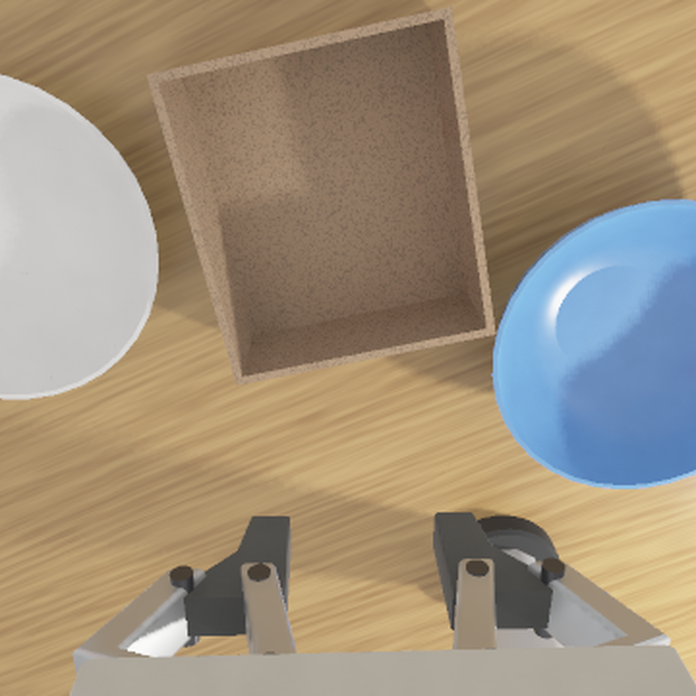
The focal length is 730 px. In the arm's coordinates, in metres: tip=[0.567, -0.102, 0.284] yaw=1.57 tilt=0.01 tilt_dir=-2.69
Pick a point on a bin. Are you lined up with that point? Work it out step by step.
Bin: at (331, 196)
Going straight down, the gripper lands at: (338, 219)
Error right in the picture ~ -0.004 m
Error up in the picture ~ 0.014 m
Picture right, in the arm's axes = (cos(yaw), sin(yaw)) = (cos(1.57), sin(1.57)) = (0.001, 1.000)
Picture up, in the arm's axes = (-sin(yaw), cos(yaw)) = (-1.000, 0.001)
Move = error right * picture right + error up * picture up = -0.004 * (0.001, 1.000) + 0.014 * (-1.000, 0.001) = (-0.014, -0.004) m
New position = tip + move = (0.567, -0.102) + (-0.014, -0.004) = (0.553, -0.106) m
Distance to move = sqrt((-0.014)**2 + (-0.004)**2) = 0.015 m
Lined up (within 0.02 m)? 0.015 < 0.02, so yes
